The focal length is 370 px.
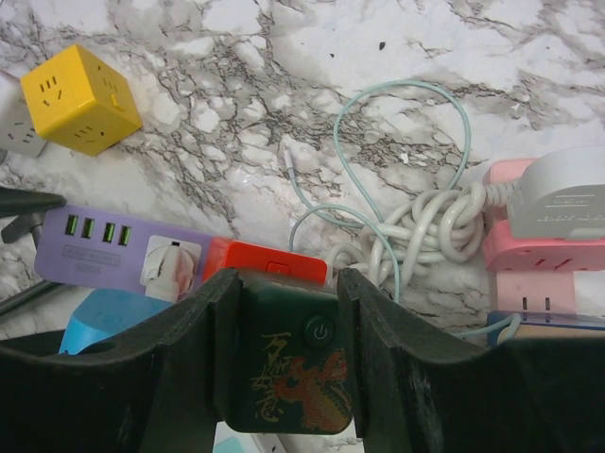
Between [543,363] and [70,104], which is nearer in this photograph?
[543,363]

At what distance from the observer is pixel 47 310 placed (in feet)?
1.12

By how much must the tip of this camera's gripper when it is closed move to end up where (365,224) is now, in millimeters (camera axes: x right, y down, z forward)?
(52, -23, 133)

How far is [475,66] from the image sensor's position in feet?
0.91

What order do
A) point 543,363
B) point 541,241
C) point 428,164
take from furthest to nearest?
point 428,164
point 541,241
point 543,363

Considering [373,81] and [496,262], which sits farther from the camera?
[373,81]

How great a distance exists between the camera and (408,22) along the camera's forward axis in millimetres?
294

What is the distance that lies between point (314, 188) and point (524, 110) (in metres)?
0.16

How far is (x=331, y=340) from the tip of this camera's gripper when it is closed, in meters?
0.03

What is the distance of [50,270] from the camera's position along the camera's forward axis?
0.22 m

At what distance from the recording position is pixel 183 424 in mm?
79

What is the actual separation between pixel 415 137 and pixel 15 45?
16.54 inches

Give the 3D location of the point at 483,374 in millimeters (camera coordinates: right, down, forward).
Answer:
(18, 15, 37)

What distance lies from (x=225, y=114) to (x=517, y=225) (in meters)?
0.24

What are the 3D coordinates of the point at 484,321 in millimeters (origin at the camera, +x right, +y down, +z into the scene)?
(126, 65, 259)

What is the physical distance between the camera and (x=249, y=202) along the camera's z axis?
30.8 centimetres

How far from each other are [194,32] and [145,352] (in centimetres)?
34.7

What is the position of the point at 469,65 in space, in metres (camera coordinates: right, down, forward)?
(0.125, -0.124, 0.279)

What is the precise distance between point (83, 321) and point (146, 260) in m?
0.08

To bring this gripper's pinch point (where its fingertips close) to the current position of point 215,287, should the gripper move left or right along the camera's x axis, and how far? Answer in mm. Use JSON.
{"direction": "left", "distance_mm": 23}

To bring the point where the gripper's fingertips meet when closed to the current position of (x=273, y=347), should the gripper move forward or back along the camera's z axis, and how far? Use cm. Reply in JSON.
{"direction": "back", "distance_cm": 1.8}

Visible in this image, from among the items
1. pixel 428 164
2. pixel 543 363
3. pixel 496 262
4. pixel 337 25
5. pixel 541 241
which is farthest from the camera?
pixel 337 25

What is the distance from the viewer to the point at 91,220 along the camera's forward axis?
22.8 centimetres

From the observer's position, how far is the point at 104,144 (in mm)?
336

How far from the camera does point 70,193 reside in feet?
1.15

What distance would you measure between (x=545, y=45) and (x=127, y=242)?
1.064ft

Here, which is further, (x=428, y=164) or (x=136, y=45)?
(x=136, y=45)
